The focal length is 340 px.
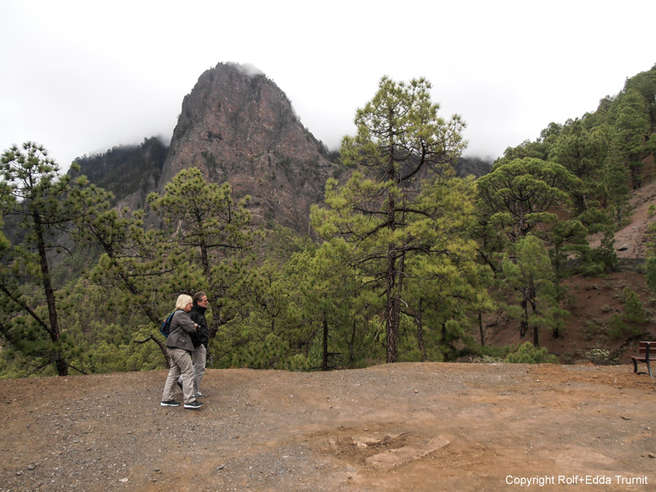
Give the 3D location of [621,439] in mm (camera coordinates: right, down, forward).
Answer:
(3483, 2295, 4008)

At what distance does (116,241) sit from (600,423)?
1091 centimetres

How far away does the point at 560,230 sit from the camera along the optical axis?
59.7 ft

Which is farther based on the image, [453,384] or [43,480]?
[453,384]

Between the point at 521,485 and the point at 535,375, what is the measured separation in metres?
5.03

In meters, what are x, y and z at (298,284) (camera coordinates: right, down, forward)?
(-1.44, 1.83, 16.22)

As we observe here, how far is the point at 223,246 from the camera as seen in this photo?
455 inches

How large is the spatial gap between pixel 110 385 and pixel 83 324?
48.3m

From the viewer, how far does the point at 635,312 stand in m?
15.6

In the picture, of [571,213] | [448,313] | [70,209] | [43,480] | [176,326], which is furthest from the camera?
[571,213]

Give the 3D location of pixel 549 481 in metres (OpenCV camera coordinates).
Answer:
(2.03, 2.16, 3.09)

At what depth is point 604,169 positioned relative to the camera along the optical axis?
2600 centimetres

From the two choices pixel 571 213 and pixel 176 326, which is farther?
pixel 571 213

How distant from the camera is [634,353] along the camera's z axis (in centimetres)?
1644

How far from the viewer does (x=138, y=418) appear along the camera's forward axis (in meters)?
4.93

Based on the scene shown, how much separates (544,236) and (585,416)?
18442mm

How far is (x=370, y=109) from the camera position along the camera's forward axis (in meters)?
10.2

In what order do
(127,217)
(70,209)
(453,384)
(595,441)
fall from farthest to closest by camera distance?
(127,217), (70,209), (453,384), (595,441)

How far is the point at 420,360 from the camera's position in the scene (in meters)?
13.2

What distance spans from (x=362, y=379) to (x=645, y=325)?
1747 centimetres

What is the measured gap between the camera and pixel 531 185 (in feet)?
62.0

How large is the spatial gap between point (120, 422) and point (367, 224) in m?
7.31

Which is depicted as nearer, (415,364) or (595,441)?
(595,441)
